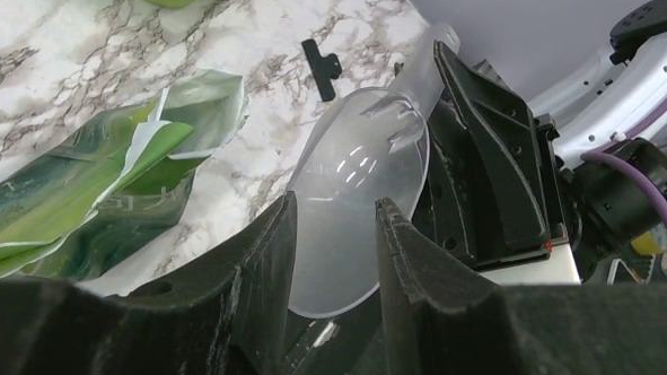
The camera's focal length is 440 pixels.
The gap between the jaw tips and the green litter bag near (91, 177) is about 6.9 in.
